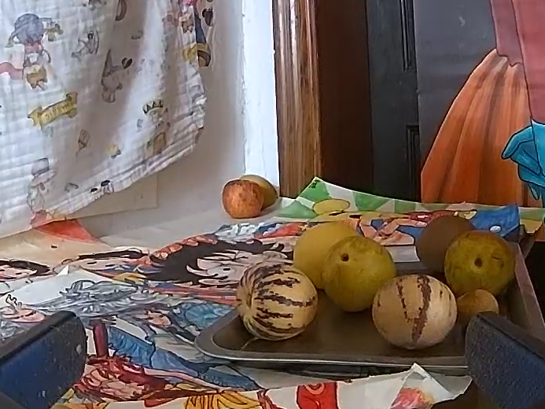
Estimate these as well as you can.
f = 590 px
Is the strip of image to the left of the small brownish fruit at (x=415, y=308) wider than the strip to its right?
yes
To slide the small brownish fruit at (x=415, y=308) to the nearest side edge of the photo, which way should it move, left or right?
right
